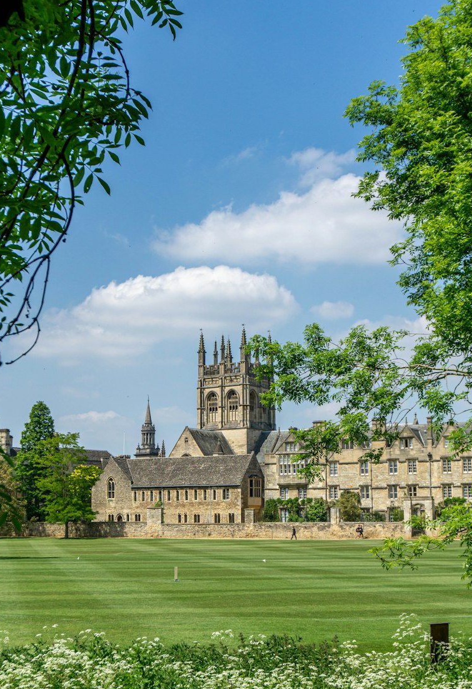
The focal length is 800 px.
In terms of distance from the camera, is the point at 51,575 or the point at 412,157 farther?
the point at 51,575

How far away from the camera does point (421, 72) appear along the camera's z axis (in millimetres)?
12979

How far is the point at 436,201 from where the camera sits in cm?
1211

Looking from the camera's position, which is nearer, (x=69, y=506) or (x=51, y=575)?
(x=51, y=575)

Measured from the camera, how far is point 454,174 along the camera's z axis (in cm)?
1151

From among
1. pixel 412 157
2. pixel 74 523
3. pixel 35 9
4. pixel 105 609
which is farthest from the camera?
pixel 74 523

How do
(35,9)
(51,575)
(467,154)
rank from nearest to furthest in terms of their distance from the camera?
(35,9)
(467,154)
(51,575)

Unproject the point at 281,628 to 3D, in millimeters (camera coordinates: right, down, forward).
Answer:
(963, 6077, 16975)

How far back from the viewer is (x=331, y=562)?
129 ft

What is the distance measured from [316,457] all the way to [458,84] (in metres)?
6.23

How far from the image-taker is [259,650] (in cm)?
1248

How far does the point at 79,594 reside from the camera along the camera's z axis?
23113 mm

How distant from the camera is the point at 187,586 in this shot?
26.2m

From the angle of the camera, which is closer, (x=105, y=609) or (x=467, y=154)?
(x=467, y=154)

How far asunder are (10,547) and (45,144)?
5463 cm

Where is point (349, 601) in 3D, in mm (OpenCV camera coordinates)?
(3163, 7169, 22243)

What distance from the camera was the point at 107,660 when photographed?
1033cm

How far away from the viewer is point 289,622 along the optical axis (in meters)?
17.8

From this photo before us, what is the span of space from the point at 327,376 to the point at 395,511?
225 feet

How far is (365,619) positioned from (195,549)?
120 feet

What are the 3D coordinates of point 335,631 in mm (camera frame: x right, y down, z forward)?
(2073, 5987, 16569)

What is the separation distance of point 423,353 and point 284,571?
2243 centimetres

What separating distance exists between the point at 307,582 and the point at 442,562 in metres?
17.2
